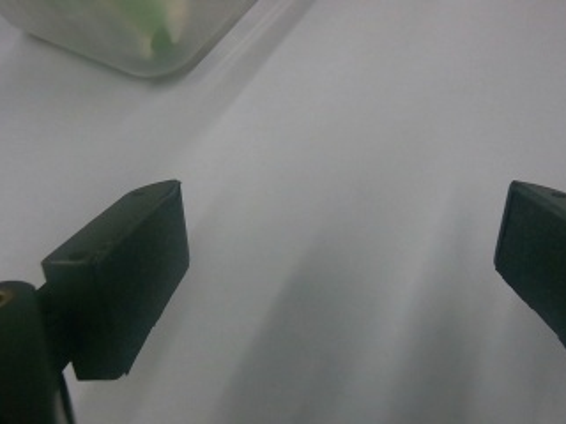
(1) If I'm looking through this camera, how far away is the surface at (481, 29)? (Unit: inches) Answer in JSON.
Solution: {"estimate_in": 6.8}
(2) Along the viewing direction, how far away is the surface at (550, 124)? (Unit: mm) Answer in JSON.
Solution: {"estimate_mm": 140}
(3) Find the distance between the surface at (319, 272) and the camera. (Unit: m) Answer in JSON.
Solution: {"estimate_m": 0.130}
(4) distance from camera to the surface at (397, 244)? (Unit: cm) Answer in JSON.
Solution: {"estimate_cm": 12.9}
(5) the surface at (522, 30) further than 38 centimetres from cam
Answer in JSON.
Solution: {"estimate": false}
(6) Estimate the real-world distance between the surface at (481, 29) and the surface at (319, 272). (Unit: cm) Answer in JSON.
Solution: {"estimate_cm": 14.0}
